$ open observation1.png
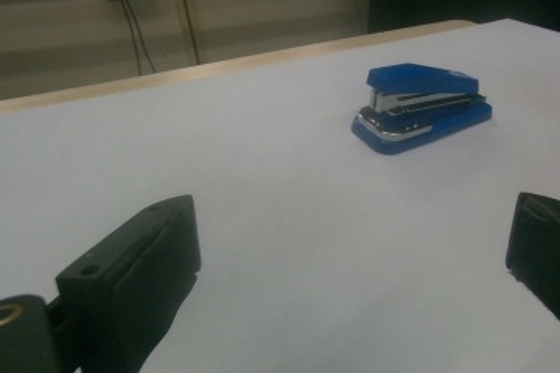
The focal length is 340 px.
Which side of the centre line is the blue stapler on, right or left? Right
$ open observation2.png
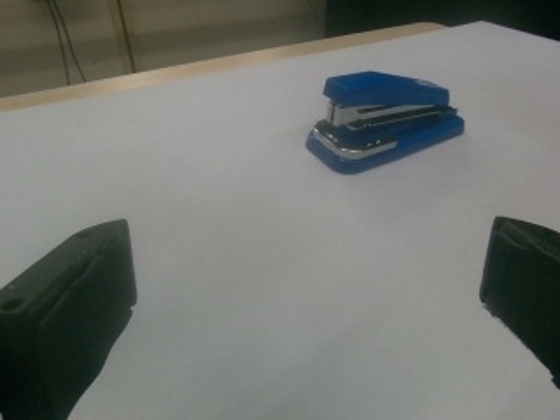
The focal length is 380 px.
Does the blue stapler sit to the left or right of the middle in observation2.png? Right
